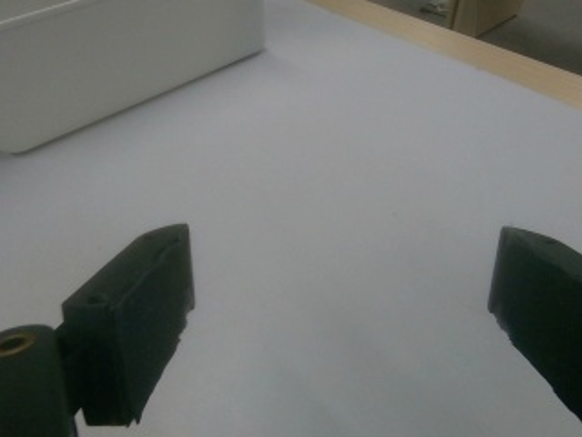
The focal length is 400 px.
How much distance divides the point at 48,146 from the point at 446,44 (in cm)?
41.6

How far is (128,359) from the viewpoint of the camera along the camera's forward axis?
6.9 cm

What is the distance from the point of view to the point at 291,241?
9.76 inches

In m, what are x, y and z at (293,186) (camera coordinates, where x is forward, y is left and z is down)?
(0.280, -0.002, -0.022)

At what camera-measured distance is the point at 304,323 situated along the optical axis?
0.212 meters

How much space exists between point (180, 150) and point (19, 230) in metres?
0.122

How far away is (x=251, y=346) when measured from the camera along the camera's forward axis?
0.674 feet

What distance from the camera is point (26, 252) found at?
25.8 cm

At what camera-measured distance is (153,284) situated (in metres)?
0.078

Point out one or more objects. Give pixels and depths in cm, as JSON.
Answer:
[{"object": "bin", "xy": [91, 73], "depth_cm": 31.6}]

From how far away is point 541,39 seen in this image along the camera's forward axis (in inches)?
70.36

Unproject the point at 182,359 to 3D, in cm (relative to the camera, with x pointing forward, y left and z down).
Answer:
(20.4, 5.5, 7.2)

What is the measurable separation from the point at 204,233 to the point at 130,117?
0.157 meters

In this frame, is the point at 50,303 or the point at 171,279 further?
the point at 50,303

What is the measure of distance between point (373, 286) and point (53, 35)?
281mm

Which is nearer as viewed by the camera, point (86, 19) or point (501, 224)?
point (501, 224)

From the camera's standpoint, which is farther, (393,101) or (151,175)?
(393,101)

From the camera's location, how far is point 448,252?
235 millimetres
